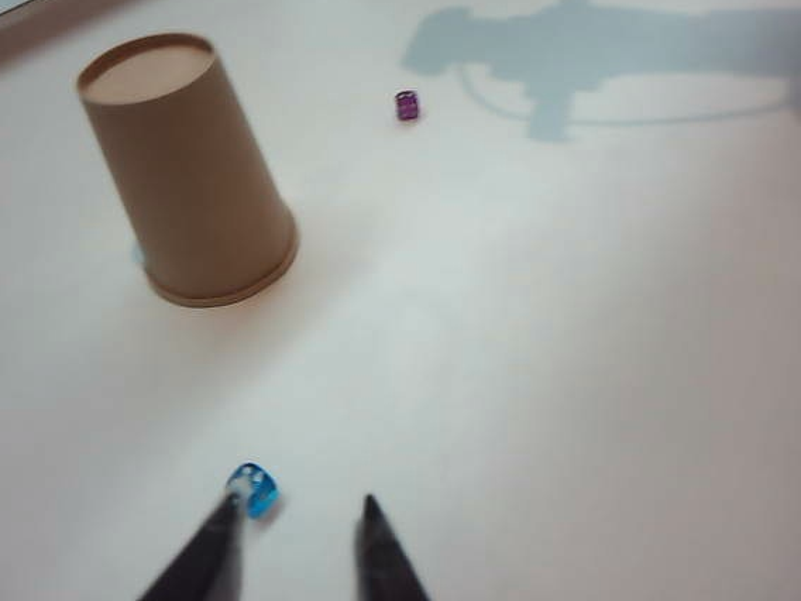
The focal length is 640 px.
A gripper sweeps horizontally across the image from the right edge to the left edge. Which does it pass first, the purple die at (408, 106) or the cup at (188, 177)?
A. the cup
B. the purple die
B.
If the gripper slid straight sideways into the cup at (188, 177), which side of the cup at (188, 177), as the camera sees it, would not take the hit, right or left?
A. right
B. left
B.
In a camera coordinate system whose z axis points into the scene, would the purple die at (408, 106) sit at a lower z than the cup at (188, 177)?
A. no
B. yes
A.
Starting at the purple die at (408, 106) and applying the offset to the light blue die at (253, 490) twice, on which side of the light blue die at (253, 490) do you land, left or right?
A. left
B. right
A.
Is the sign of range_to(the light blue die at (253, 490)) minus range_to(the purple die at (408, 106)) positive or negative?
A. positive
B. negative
B.
